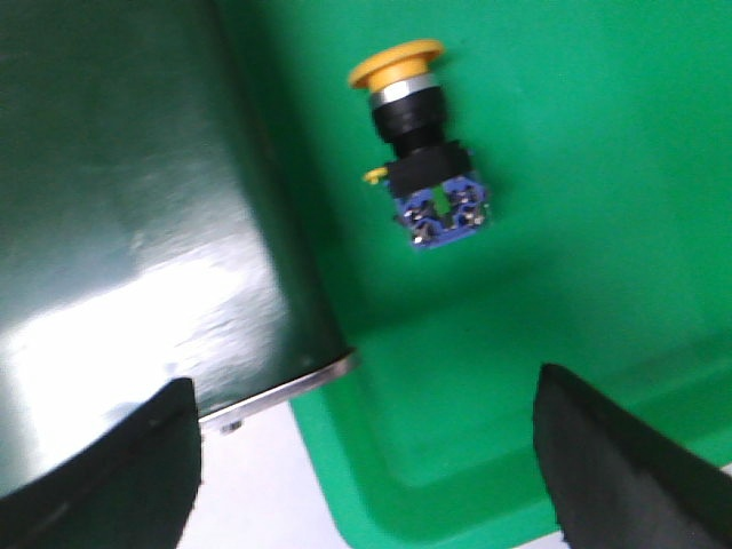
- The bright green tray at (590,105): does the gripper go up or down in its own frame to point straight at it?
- up
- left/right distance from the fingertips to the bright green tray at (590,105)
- 3.7 in right
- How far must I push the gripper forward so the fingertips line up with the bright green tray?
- around 6.2 in
